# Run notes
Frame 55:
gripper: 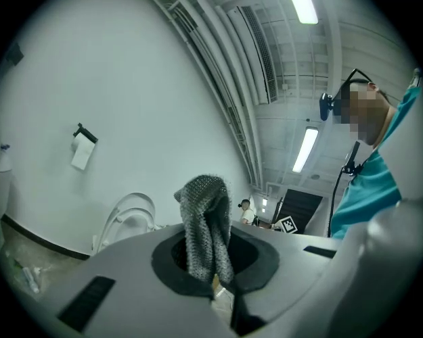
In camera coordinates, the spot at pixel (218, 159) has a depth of 1.67 m.
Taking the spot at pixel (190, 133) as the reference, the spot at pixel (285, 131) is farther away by 0.40 m.
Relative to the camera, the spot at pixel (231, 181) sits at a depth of 2.19 m.
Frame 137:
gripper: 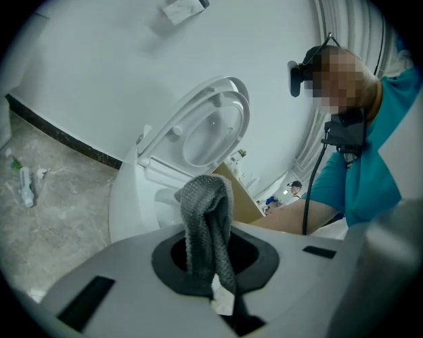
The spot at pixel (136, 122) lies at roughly 0.49 m from the camera.
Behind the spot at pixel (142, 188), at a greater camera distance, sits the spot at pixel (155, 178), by 0.07 m.
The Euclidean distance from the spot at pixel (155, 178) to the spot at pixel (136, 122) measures 0.43 m.
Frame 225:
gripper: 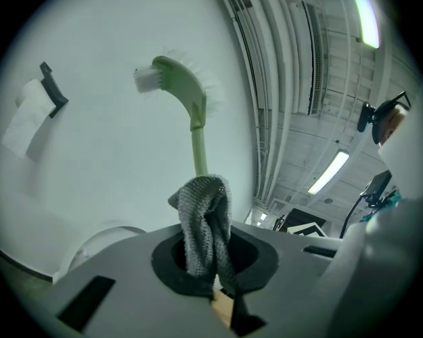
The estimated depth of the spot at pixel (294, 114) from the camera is 1.12 m.
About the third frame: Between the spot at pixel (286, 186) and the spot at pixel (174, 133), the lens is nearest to the spot at pixel (174, 133).
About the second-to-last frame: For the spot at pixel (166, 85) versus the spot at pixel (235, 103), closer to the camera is the spot at pixel (235, 103).
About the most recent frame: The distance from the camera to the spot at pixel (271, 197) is 2.88 m.
